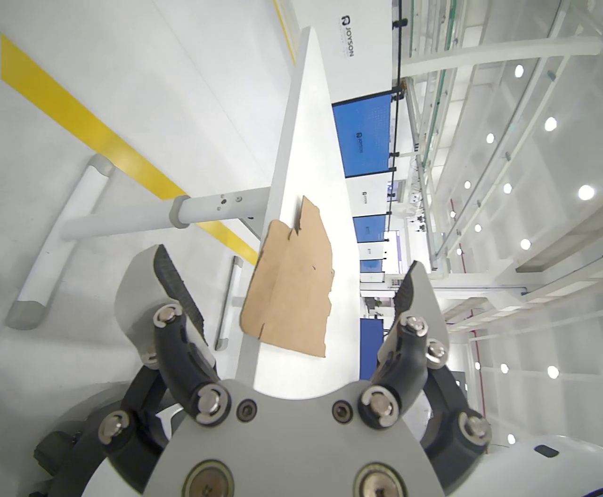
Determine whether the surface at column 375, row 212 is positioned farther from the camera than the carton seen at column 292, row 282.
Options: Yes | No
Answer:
Yes
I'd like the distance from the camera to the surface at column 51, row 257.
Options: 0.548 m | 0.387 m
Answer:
0.548 m
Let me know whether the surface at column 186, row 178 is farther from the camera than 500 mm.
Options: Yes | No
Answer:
Yes
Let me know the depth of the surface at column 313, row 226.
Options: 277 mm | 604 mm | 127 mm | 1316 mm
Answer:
277 mm
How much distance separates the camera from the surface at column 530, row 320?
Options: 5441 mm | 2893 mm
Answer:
5441 mm
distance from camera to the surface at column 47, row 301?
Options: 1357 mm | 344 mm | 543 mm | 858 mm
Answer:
543 mm
